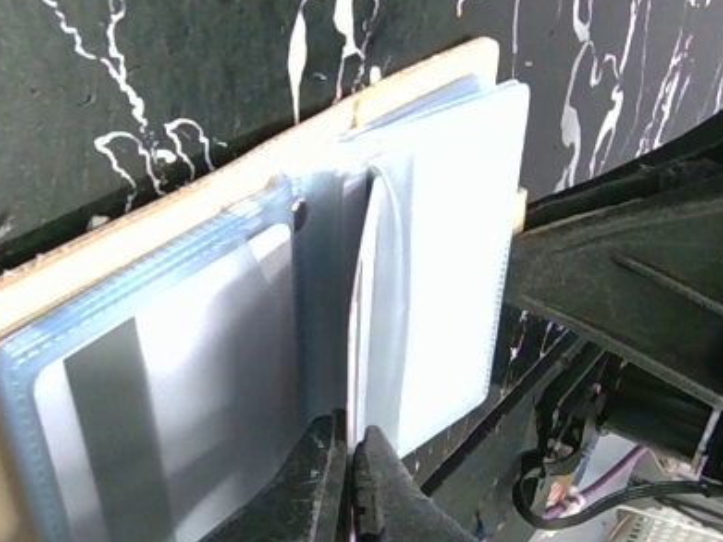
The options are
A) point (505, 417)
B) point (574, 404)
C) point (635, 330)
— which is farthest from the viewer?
point (574, 404)

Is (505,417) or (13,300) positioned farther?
(505,417)

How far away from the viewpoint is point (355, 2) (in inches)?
6.05

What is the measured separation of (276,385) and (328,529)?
60 millimetres

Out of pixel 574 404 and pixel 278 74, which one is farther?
pixel 574 404

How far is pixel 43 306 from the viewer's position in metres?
0.108

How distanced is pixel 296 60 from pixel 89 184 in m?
0.048

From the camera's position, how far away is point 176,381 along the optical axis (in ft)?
0.423

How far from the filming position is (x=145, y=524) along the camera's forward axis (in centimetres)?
13.1

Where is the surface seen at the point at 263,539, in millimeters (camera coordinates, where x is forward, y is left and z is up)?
(88, 11, -30)

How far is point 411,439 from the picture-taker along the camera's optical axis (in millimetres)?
207

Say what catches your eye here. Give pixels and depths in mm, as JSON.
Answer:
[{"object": "sleeve", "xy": [431, 265], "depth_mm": 186}]

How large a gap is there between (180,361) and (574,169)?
0.206 m

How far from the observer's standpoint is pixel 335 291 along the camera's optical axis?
162 mm

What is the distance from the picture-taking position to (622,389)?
0.427 meters

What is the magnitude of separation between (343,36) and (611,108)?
18.6 cm

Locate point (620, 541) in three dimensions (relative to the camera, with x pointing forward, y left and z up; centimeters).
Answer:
(73.1, -24.4, -25.4)

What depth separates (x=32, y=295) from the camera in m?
0.106
